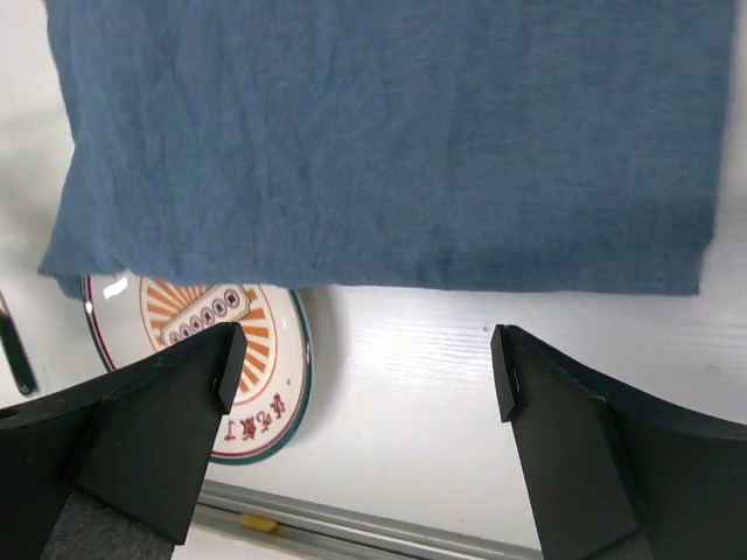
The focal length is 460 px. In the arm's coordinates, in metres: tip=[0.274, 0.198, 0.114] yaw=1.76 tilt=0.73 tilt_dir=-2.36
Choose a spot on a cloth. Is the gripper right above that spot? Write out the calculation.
Cloth: at (468, 145)
Spot straight below the gripper: (458, 267)
Offset right in the picture ≈ 0.001 m
Offset up in the picture ≈ 0.060 m
Picture right, in the arm's axes = (cos(yaw), sin(yaw)) = (cos(1.76), sin(1.76)) = (-0.188, 0.982)
Picture up, in the arm's axes = (-sin(yaw), cos(yaw)) = (-0.982, -0.188)
Move = offset right · picture right + offset up · picture up = 0.001 · (-0.188, 0.982) + 0.060 · (-0.982, -0.188) = (-0.059, -0.010) m
Target = tip + move = (0.274, 0.198) + (-0.059, -0.010) = (0.215, 0.188) m
Length of the move = √((-0.059)² + (-0.010)²) = 0.060 m
Lined up (within 0.02 m)? 0.060 ≥ 0.02, so no
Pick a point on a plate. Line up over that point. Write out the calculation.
Plate: at (138, 315)
Spot straight below the gripper: (458, 267)
Offset right in the picture ≈ -0.244 m
Offset up in the picture ≈ -0.064 m
Picture right, in the arm's axes = (cos(yaw), sin(yaw)) = (cos(1.76), sin(1.76)) = (-0.188, 0.982)
Picture up, in the arm's axes = (-sin(yaw), cos(yaw)) = (-0.982, -0.188)
Move = offset right · picture right + offset up · picture up = -0.244 · (-0.188, 0.982) + (-0.064) · (-0.982, -0.188) = (0.109, -0.228) m
Target = tip + move = (0.274, 0.198) + (0.109, -0.228) = (0.383, -0.030) m
Length of the move = √(0.109² + (-0.228)²) = 0.253 m
Lined up before moving (within 0.02 m)? 0.253 ≥ 0.02, so no
